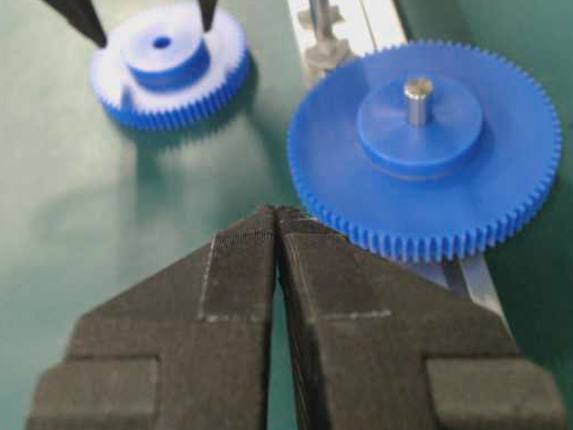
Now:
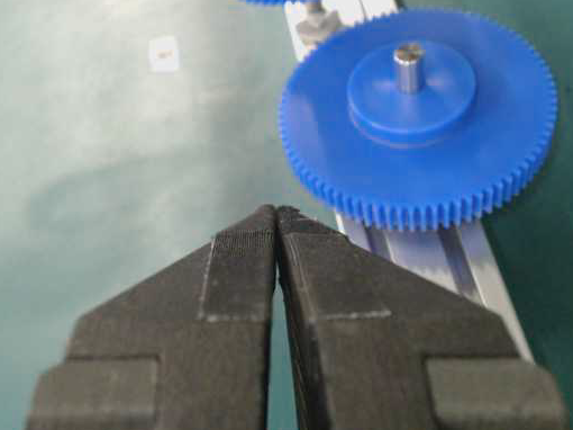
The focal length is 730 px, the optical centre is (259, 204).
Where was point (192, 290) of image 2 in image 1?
on the gripper
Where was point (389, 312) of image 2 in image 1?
on the gripper
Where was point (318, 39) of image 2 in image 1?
[327, 67]
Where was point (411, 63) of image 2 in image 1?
[421, 98]
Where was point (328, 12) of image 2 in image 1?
[338, 41]
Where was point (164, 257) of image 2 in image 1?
hidden
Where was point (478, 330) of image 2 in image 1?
on the gripper
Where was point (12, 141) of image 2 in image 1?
[20, 153]
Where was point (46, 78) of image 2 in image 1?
[55, 92]
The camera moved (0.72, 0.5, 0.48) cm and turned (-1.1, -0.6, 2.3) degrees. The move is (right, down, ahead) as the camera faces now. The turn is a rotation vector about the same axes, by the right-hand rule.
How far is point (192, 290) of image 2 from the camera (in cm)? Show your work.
Match in image 1: it moves with the camera, so can't triangulate
Estimated depth: about 10.3 cm
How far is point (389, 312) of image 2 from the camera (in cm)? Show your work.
Match in image 1: it moves with the camera, so can't triangulate
Estimated depth: about 9.5 cm
